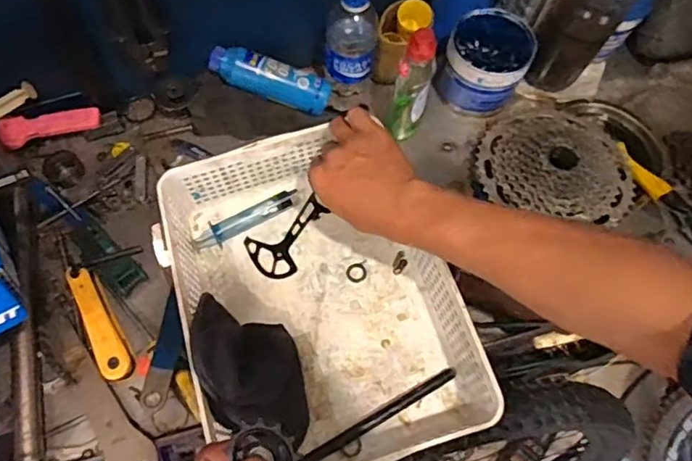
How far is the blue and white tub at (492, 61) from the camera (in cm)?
71.7
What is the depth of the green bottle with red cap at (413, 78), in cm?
66.3
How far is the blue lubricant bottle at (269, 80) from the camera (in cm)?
69.7
